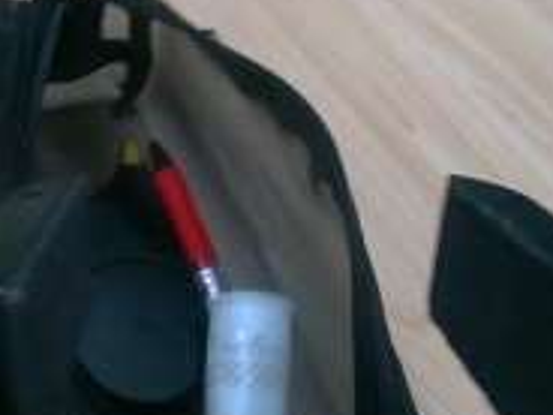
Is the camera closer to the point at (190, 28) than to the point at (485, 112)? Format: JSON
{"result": true}

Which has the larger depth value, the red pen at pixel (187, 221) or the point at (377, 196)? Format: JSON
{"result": "point at (377, 196)"}

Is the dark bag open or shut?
The bag is open.

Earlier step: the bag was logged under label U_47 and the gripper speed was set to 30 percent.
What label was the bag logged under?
U_47

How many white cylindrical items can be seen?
There is one white cylindrical item.

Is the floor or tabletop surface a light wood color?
Yes, it is light wood.

